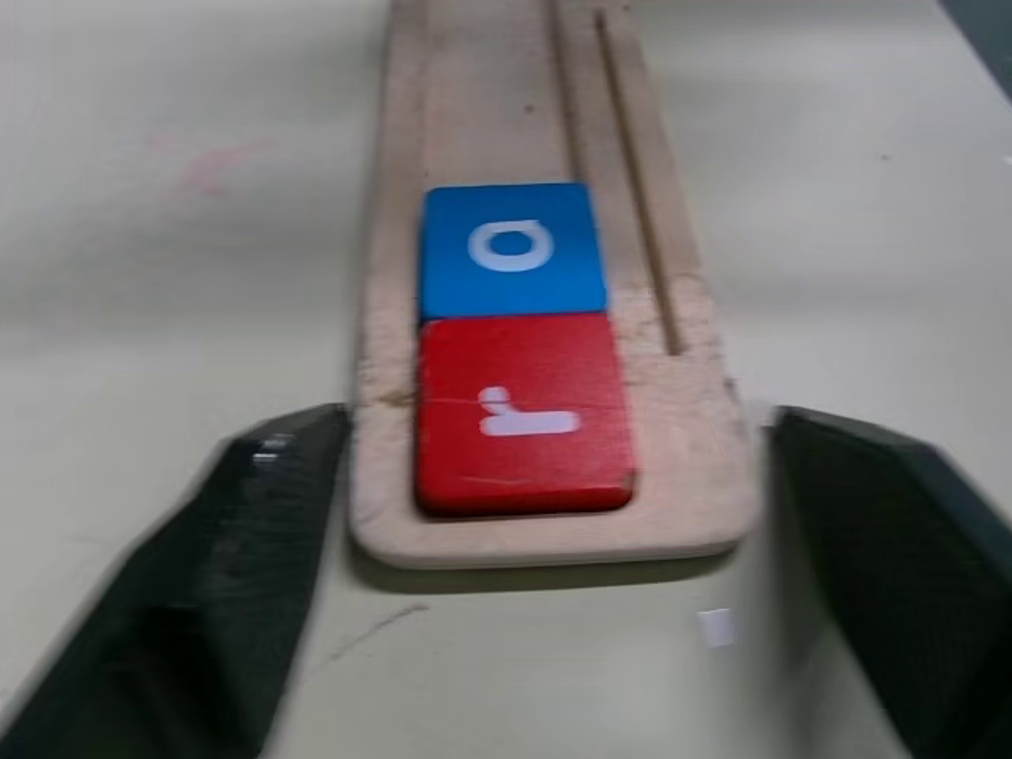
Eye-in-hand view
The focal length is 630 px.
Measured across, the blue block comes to 3 centimetres.
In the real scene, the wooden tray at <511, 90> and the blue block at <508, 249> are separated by 5 centimetres, point to point.
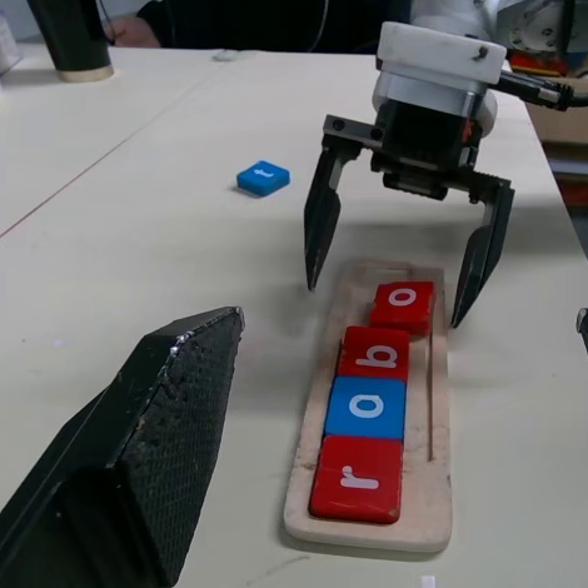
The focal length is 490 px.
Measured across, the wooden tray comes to 7 centimetres.
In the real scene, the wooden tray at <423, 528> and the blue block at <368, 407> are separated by 5 centimetres, point to point.
